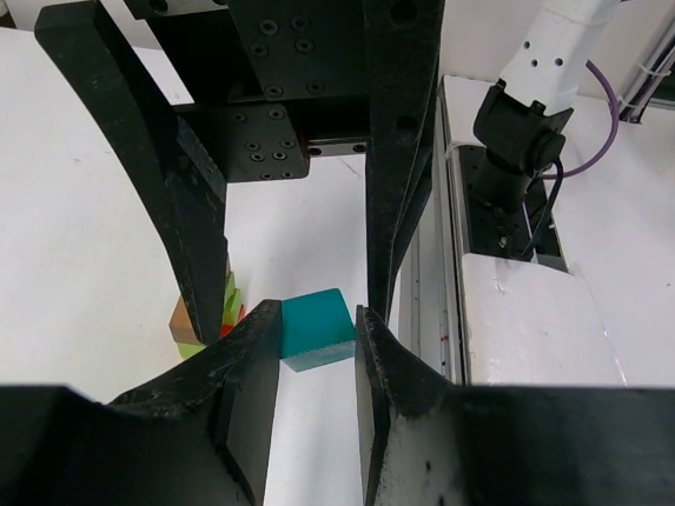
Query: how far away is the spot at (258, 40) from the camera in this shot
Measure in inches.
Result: 6
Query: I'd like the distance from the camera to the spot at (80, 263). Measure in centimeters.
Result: 46
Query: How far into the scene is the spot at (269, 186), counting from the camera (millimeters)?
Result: 559
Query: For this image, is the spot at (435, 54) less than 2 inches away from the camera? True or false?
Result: False.
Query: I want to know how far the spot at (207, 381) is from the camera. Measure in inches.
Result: 3
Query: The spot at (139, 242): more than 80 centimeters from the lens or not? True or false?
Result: False.
